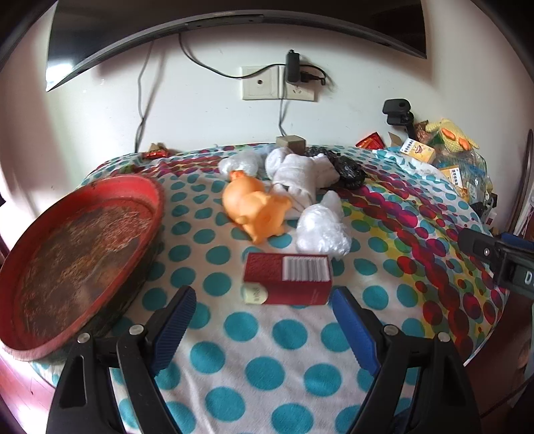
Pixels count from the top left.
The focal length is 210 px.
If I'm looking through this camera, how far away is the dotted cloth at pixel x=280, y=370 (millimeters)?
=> ~111 mm.
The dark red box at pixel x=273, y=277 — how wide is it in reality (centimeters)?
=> ~3.8 cm.
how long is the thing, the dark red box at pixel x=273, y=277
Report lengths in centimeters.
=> ~6.1 cm.
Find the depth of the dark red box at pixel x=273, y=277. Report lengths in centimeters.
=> ~13.6 cm.
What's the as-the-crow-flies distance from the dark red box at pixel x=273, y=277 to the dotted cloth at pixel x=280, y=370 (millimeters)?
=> ~64 mm.
